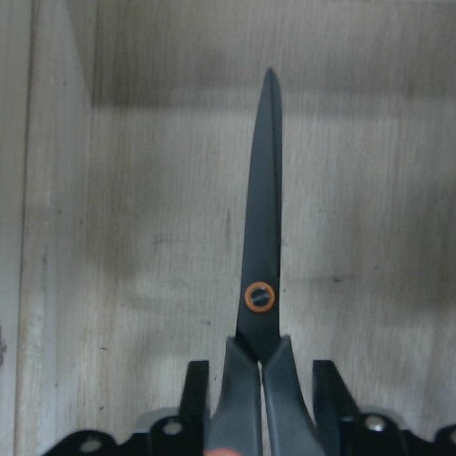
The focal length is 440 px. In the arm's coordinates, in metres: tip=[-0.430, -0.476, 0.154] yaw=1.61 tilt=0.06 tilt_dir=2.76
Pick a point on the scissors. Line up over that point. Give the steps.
Scissors: pixel (259, 228)
Going straight down, the gripper lands at: (260, 387)
Offset right in the picture ~ -0.001 m
Offset up in the picture ~ 0.058 m
Picture right, in the arm's axes = (cos(yaw), sin(yaw)) = (cos(1.61), sin(1.61)) = (-0.039, 0.999)
Picture up, in the arm's axes = (-sin(yaw), cos(yaw)) = (-0.999, -0.039)
Move = offset right * picture right + offset up * picture up = -0.001 * (-0.039, 0.999) + 0.058 * (-0.999, -0.039) = (-0.058, -0.003) m
Target = tip + move = (-0.430, -0.476) + (-0.058, -0.003) = (-0.488, -0.479) m
Length of the move = sqrt((-0.058)**2 + (-0.003)**2) = 0.058 m
Lined up to begin with (within 0.02 m)? 0.058 >= 0.02, so no
